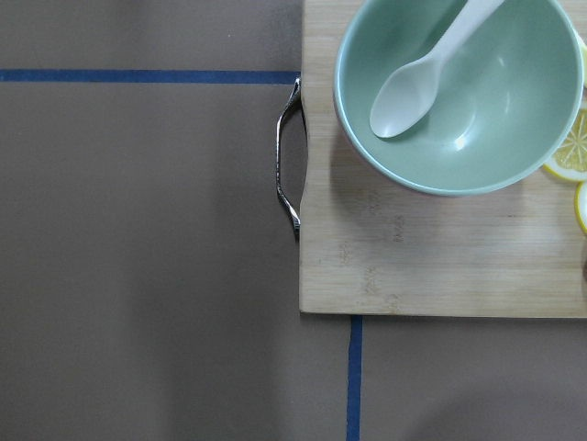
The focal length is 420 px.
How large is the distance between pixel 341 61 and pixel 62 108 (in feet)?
0.754

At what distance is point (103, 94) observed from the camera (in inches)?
13.24

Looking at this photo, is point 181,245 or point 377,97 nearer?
point 377,97

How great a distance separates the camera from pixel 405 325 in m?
0.321

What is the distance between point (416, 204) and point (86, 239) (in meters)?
0.256

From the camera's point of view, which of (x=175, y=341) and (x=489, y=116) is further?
(x=175, y=341)

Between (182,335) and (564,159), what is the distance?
1.023 feet

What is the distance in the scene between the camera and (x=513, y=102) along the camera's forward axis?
0.270 metres

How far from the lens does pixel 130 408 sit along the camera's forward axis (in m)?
0.330

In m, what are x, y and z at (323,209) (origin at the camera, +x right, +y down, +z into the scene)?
(0.021, -0.007, 0.314)

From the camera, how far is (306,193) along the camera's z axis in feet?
1.036

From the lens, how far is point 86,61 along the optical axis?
33.8 centimetres

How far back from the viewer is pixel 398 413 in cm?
32.0

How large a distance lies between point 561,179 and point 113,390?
37.4cm

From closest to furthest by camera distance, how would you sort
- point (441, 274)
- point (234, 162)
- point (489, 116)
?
point (489, 116)
point (441, 274)
point (234, 162)

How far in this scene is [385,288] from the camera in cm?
31.1

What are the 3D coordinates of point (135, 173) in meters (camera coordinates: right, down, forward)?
(-0.125, -0.036, 0.334)

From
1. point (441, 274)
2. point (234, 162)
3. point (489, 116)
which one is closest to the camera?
point (489, 116)

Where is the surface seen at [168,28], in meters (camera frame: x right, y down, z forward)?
(-0.100, -0.151, 0.335)

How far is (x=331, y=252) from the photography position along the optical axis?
1.029 feet

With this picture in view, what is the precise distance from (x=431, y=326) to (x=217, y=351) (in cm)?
16.4

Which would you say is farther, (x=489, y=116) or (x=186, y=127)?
(x=186, y=127)

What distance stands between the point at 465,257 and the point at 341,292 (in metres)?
0.094
